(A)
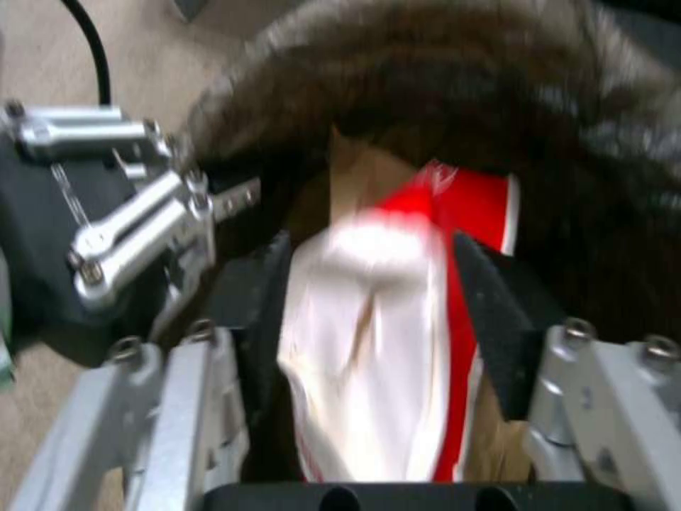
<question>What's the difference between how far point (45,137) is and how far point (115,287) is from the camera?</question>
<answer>0.025 meters</answer>
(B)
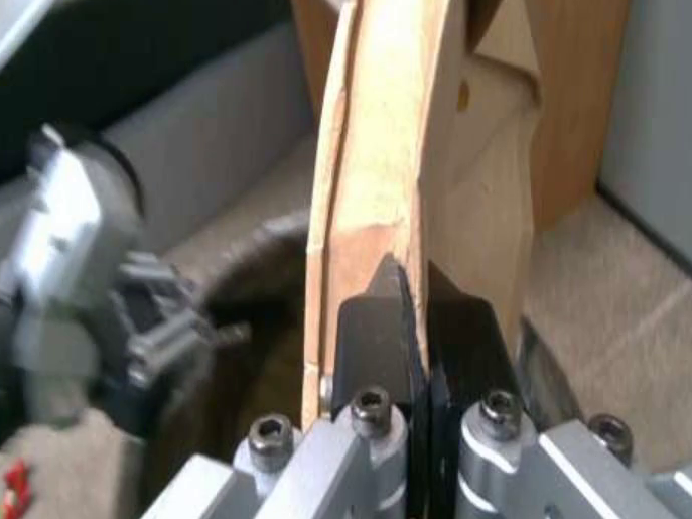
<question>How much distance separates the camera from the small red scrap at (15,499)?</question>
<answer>0.700 meters</answer>
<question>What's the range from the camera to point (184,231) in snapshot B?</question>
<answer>0.869 meters</answer>
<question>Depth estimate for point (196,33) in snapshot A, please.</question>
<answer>0.803 meters</answer>
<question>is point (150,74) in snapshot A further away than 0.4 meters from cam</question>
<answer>yep</answer>
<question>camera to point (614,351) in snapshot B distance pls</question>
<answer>0.606 meters</answer>
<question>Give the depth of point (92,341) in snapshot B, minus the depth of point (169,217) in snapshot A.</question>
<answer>0.115 meters</answer>
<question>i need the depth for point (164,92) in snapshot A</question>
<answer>0.772 meters</answer>
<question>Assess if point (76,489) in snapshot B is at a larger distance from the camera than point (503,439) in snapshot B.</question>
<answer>yep</answer>
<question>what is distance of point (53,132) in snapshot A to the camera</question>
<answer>0.169 meters</answer>
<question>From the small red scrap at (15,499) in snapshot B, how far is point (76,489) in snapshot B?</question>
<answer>0.095 meters</answer>
